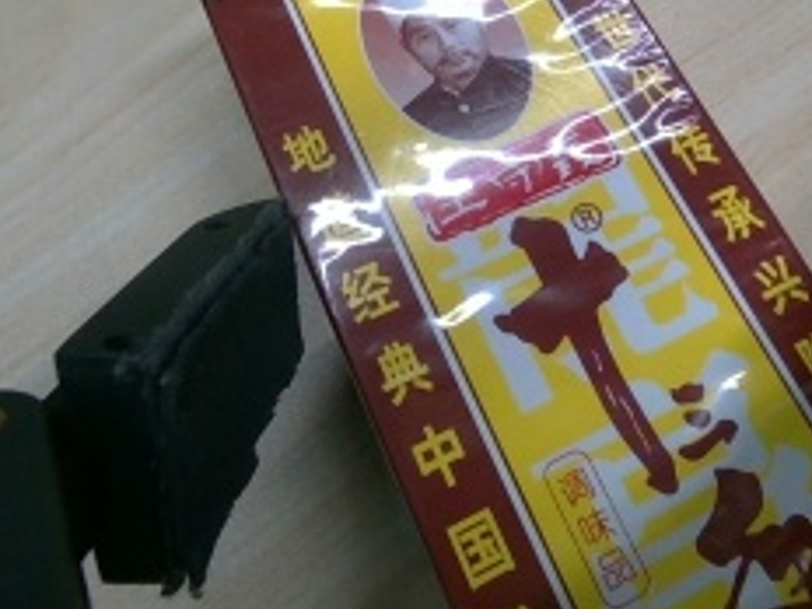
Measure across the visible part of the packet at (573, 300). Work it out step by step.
True span ≈ 5.8 cm
Edges: (379, 426), (752, 185)
Span in pixels = √((752 - 379)² + (426 - 185)²) = 444 px
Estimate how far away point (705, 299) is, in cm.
9.7
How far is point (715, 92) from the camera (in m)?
0.138
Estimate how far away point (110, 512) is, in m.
0.063
